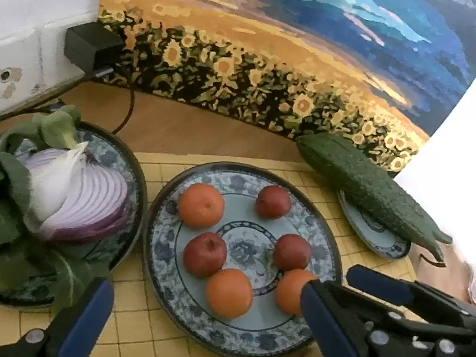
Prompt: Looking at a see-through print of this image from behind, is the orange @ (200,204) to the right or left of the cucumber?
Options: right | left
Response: right

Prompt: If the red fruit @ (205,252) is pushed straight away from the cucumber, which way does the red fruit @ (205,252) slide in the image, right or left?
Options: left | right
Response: left

